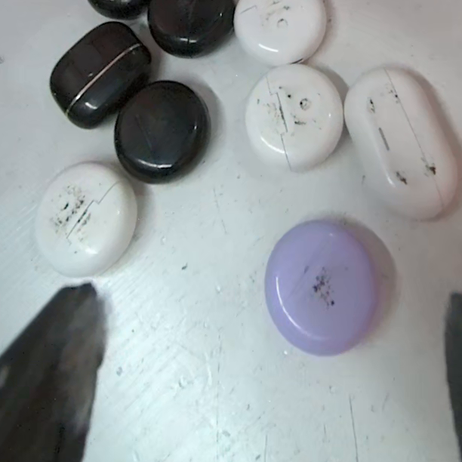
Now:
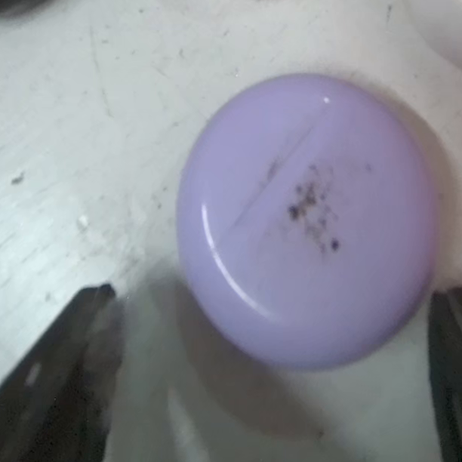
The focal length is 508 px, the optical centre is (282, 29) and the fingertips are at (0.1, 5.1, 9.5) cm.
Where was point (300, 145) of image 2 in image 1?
[318, 257]
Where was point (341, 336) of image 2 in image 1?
[334, 343]
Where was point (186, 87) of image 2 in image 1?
[263, 220]
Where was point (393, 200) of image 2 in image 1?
[357, 283]
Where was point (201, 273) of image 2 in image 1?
[276, 314]
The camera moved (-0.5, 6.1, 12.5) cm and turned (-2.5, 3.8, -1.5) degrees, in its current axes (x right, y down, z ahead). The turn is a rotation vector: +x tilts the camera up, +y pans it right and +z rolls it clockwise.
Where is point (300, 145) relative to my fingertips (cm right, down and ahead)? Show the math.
Same point in image 1: (318, 257)
Lens distortion: small, but non-square pixels can throw off triangulation
Estimated depth ~ 9.2 cm
Right of the camera = (x - centre x) * depth / focal length = (300 - 282) * 9.2 / 508 = 0.3 cm
Down from the camera = (y - centre y) * depth / focal length = (145 - 29) * 9.2 / 508 = 2.1 cm
Offset = (right, down, depth) - fingertips = (0.3, 2.1, 9.2) - (0.1, 5.1, 9.5) = (0.2, -3.0, -0.3) cm
Would closing now pinch that exact spot? no
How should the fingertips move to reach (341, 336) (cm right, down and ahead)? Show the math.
Same point in image 1: (334, 343)
Lens distortion: small
With the camera's turn undone = (334, 343) rotated by (2.5, -3.8, 1.5) degrees = (292, 313)
Parallax in x = 292 - 341 = -49 px
Pixels from centre = 292 - 282 = 10 px
Depth = (focal length * move right - pixels from centre * move ahead) / parallax = (508 * (-0.5) - 10 * 12.5) / (-49) = (-254 - 125) / (-49) = -379 / (-49) = 7.7 cm
Right of the camera ~ 0.9 cm
Down from the camera ~ 4.4 cm
Offset = (right, down, depth) - fingertips = (0.9, 4.4, 7.7) - (0.1, 5.1, 9.5) = (0.8, -0.7, -1.8) cm
Would closing now pinch that exact spot? maybe
